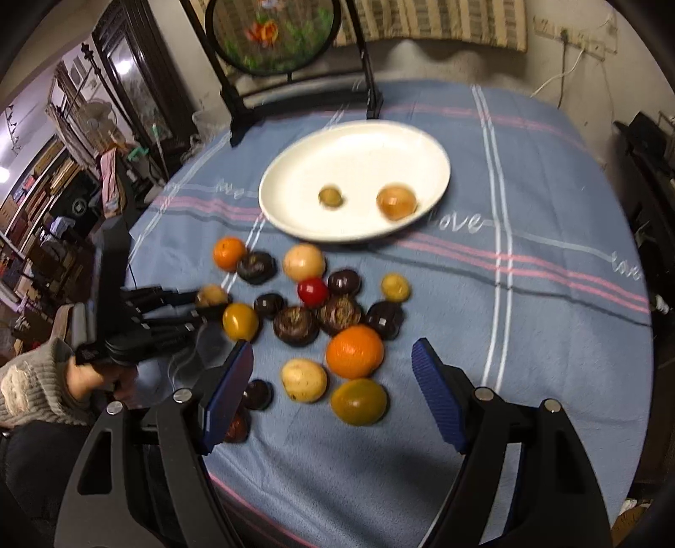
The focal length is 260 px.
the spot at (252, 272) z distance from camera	286 millimetres
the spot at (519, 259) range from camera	218 millimetres
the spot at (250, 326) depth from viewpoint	247 millimetres
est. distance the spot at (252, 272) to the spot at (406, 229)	182 millimetres
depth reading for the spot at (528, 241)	223 millimetres
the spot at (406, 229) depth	282 millimetres
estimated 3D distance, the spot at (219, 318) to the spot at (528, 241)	349 millimetres
